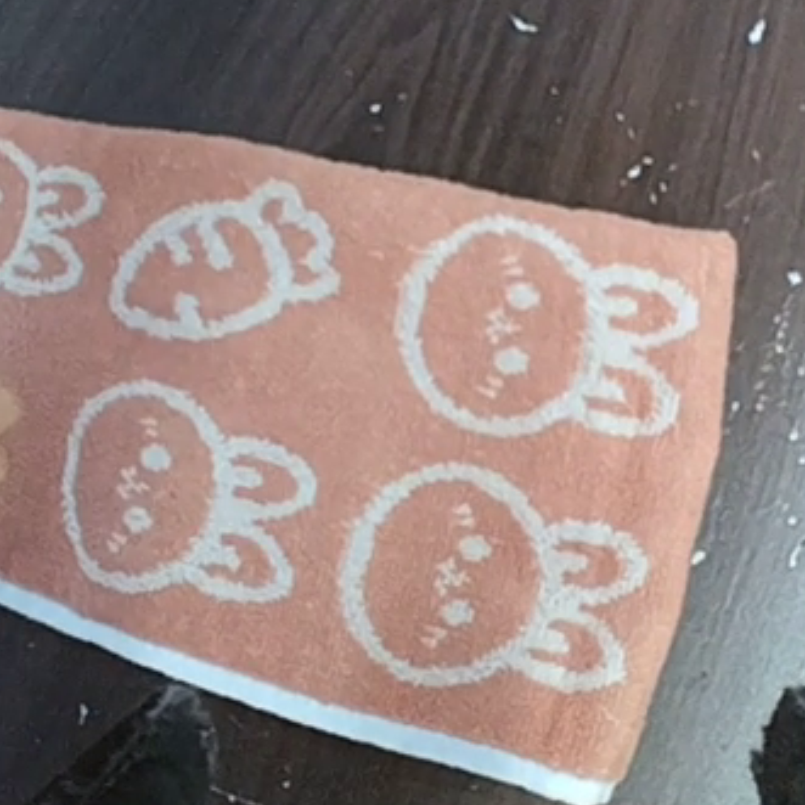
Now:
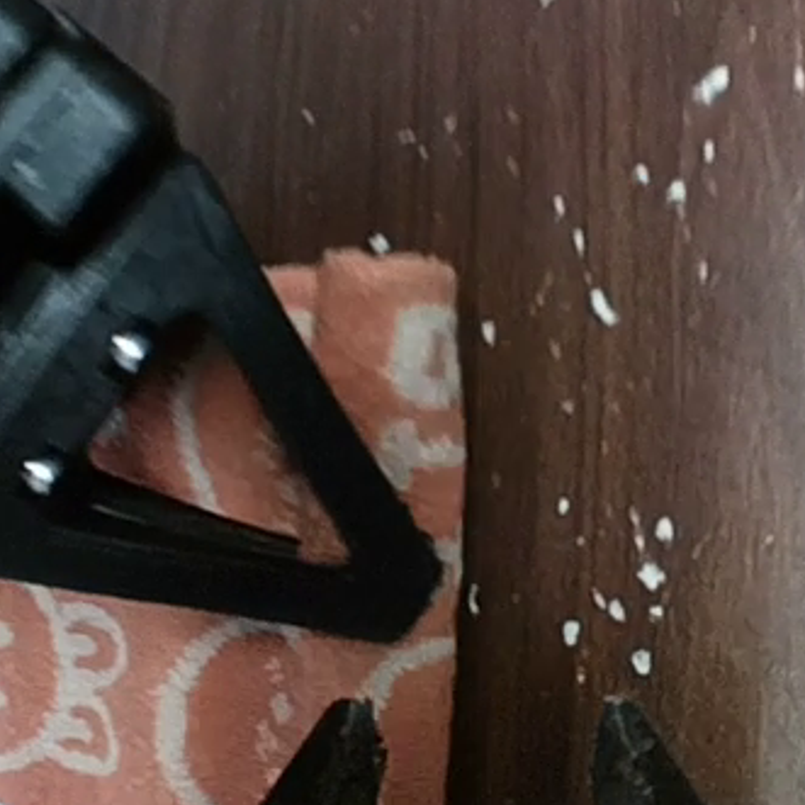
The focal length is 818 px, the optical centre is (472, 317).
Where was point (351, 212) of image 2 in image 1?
[778, 245]
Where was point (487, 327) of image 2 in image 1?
out of view
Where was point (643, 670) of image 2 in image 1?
out of view
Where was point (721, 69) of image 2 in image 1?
out of view
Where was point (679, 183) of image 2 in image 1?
out of view
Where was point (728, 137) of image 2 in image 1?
out of view
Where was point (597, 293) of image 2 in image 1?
out of view
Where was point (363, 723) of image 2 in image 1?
on the gripper
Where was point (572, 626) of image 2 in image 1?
out of view
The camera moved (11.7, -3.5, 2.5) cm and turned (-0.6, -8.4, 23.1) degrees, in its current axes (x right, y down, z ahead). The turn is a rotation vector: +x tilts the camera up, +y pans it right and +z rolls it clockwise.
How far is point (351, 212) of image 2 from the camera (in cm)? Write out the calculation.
Same point in image 1: (778, 245)
Lens distortion: too large to triangulate
Depth ~ 16.3 cm
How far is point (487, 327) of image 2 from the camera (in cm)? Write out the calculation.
Same point in image 1: out of view, so can't triangulate
Depth ~ 14.9 cm
